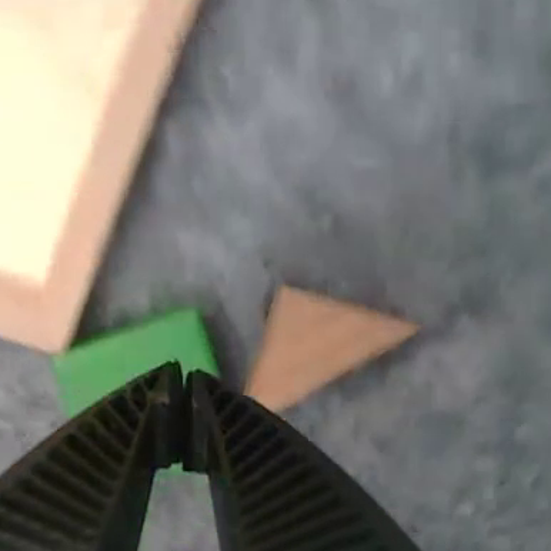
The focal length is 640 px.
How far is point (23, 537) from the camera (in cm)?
8.3
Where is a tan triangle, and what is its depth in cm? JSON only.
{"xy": [320, 337], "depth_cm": 14.8}
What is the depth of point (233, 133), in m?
0.142
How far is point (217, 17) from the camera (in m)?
0.136
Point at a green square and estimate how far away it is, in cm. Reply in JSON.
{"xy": [94, 367], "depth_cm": 14.7}
